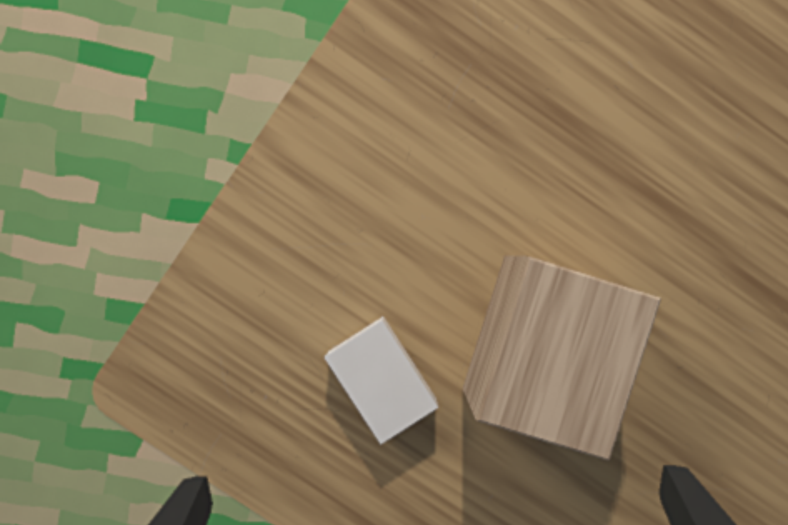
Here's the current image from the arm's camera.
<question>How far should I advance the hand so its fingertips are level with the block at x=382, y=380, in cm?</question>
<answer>Roughly 19.1 cm.</answer>
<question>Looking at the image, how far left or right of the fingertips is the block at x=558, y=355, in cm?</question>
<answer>5.4 cm right, more or less.</answer>
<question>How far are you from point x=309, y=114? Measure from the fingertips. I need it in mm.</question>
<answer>Something like 267 mm.</answer>
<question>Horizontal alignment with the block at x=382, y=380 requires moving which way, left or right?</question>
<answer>Left, I think.</answer>
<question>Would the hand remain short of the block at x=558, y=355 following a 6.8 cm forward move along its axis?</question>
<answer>Yes.</answer>
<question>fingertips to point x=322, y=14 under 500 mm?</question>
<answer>Yes.</answer>
